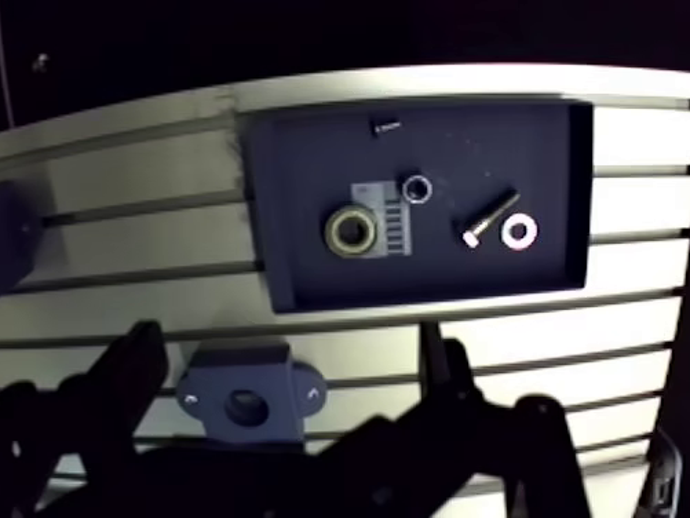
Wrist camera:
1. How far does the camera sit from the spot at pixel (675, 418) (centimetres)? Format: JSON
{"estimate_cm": 152.9}
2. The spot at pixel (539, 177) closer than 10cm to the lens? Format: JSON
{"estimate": false}
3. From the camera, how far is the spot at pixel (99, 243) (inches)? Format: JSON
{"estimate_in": 14.0}
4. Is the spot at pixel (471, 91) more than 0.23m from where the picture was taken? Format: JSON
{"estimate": true}
